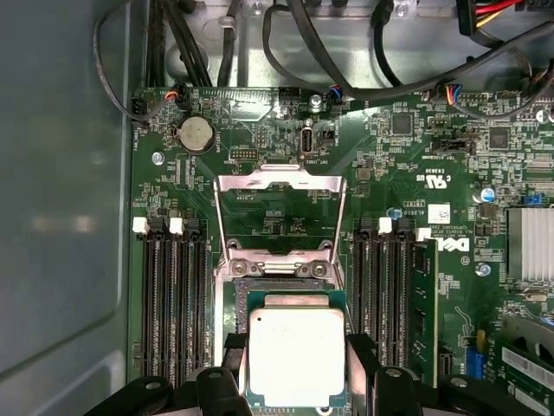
Query: Please tell me the depth of the spot at pixel (165, 67) as seen from the camera.
Result: 225 mm
Query: From the viewpoint of this shot, is the spot at pixel (111, 336) under 100 mm away?
Result: No
Query: Checking: how far is the spot at pixel (540, 299) from my camera right now?
Result: 198 mm
Query: How far into the scene is the spot at pixel (397, 100), counting from the camera?
Result: 206 mm
Query: Quick one: depth of the spot at pixel (320, 258)?
Result: 197 mm
Query: Is the spot at pixel (208, 302) in excess of 400 mm from the lens?
Result: No
